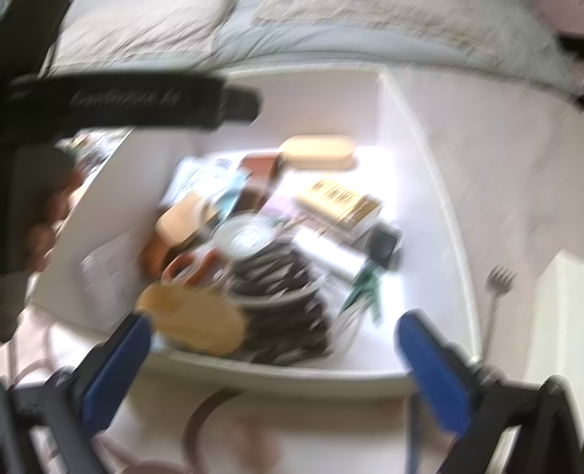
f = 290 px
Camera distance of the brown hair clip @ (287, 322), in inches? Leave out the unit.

7.0

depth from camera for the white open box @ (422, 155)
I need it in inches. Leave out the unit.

6.7

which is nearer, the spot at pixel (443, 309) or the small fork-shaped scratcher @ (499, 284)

spot at pixel (443, 309)

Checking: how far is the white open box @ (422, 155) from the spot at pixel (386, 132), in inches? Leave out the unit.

4.5

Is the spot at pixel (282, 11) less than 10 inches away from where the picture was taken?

Nope.

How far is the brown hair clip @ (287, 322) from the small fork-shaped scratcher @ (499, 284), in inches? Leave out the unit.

8.3

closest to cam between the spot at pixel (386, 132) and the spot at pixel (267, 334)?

spot at pixel (267, 334)

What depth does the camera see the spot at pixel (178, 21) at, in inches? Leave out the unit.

22.1

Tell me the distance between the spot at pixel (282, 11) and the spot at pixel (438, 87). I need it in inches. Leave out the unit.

16.3

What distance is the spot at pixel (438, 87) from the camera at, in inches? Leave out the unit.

18.9

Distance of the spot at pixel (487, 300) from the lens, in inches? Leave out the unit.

8.7

